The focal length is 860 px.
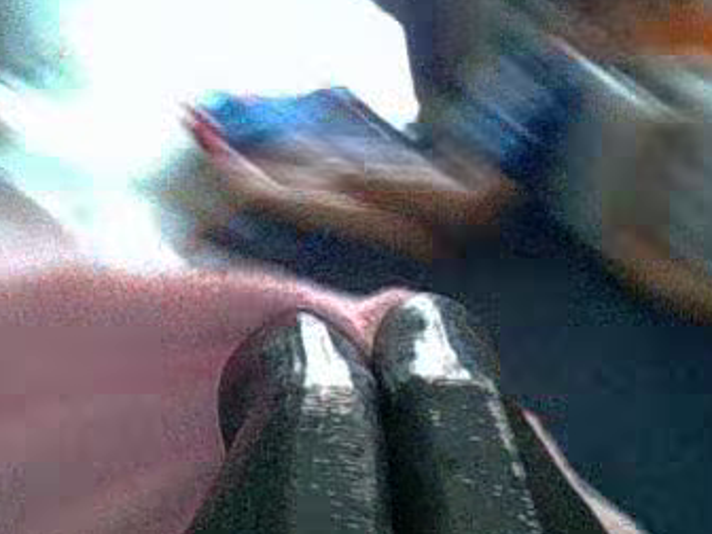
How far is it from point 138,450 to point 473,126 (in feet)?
3.025

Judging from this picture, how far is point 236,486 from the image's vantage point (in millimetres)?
64

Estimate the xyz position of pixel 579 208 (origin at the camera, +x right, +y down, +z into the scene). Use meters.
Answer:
(0.250, -0.064, 0.988)

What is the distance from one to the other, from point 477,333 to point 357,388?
0.071ft

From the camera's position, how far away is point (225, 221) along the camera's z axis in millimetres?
1039

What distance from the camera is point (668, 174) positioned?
93.3 centimetres

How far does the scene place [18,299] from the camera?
0.359 ft

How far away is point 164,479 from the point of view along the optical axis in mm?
101

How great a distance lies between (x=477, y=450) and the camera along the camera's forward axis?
0.219 ft

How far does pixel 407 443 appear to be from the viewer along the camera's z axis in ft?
0.227

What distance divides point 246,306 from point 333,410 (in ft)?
0.113

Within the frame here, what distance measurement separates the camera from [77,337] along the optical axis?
0.346 ft

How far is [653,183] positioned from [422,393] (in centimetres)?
92.1

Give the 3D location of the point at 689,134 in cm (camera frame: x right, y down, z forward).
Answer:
(34.4, -13.6, 91.7)

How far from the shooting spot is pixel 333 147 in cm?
113.0

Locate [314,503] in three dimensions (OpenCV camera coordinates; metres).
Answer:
(-0.003, 0.016, 0.059)
